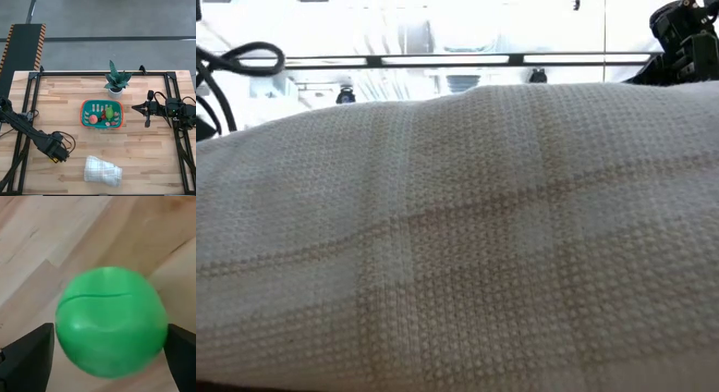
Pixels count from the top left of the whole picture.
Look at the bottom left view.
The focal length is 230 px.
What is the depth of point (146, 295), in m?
0.096
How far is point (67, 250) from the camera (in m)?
0.123
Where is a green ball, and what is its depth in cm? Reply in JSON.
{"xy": [110, 320], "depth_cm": 8.7}
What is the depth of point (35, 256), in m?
0.128
